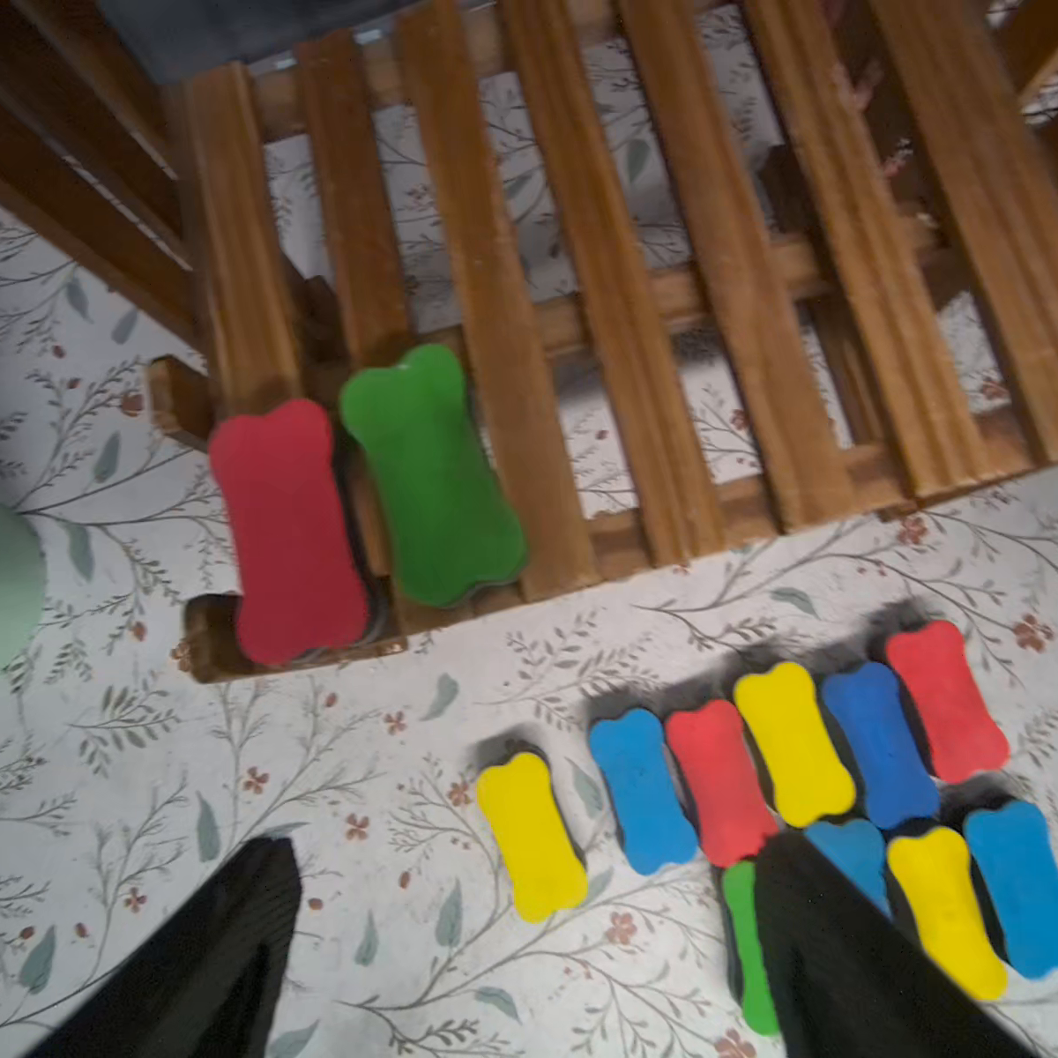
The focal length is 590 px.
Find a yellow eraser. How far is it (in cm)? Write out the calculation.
Location: (514, 787)
Edges: (500, 848), (564, 825)
Span in the image = √((564 − 500)² + (848 − 825)²) = 68 px
Physical span ≈ 3.3 cm
Distance = focal length × physical span ÷ span in the image = 590 × 3.3 ÷ 68 = 28.6 cm
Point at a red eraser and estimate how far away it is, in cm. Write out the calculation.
Location: (302, 611)
Edges: (260, 415), (309, 650)
Span in the image = √((309 − 260)² + (650 − 415)²) = 240 px
Physical span ≈ 6.6 cm
Distance = focal length × physical span ÷ span in the image = 590 × 6.6 ÷ 240 = 16.2 cm
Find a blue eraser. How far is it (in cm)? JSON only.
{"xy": [626, 743], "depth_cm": 29.8}
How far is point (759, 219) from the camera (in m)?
0.193
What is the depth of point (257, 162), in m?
0.210
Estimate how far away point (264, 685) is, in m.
0.335
